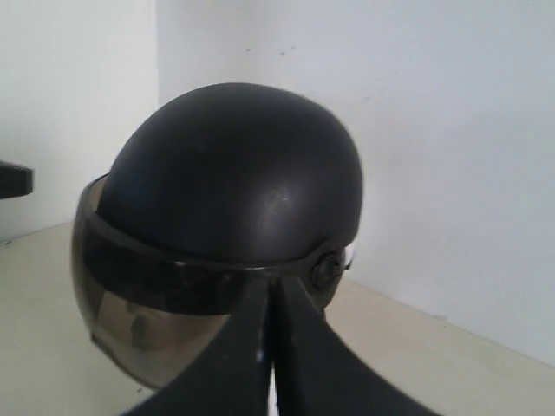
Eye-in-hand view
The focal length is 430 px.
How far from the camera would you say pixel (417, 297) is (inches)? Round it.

30 in.

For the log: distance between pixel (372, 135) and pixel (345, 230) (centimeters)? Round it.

43 cm.

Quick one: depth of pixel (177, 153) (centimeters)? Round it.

30 cm.

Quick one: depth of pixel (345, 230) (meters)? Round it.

0.34 m.

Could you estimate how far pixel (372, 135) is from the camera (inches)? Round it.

29 in.

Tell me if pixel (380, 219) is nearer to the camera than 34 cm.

No.

